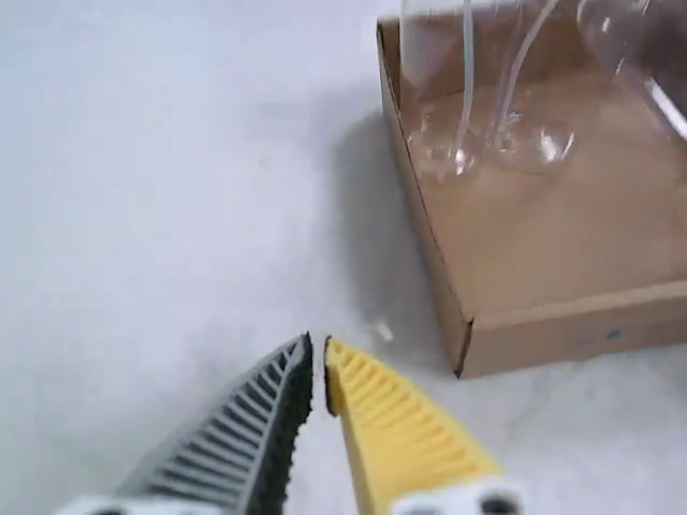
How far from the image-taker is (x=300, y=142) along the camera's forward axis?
0.250m

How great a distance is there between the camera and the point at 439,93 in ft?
0.641

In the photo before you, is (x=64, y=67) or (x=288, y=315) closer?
(x=288, y=315)

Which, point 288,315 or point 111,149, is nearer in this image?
point 288,315

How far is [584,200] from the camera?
0.215 metres

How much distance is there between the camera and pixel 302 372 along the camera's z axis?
4.62 inches

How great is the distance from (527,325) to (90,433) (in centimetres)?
15.9

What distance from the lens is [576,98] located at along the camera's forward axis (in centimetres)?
24.3

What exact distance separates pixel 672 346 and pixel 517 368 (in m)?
0.058

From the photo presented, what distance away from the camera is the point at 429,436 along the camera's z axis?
0.308ft

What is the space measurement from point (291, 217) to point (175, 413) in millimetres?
96

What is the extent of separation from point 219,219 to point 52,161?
11.0cm

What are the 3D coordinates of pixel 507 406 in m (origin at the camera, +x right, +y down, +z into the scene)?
(0.057, 0.052, 0.171)

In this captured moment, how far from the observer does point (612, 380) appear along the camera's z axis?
0.566ft

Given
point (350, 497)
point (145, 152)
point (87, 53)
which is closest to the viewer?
point (350, 497)

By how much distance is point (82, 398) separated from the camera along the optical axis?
188 mm

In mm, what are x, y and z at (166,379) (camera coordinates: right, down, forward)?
(-69, 47, 188)

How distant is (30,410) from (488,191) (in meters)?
0.211

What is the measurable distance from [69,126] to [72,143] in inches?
0.62

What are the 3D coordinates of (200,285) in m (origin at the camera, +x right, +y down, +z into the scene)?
(-0.062, 0.012, 0.209)

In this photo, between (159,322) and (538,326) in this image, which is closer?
(538,326)

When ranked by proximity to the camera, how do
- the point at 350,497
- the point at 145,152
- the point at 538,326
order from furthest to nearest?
1. the point at 145,152
2. the point at 350,497
3. the point at 538,326

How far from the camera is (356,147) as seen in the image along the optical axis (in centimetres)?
24.4
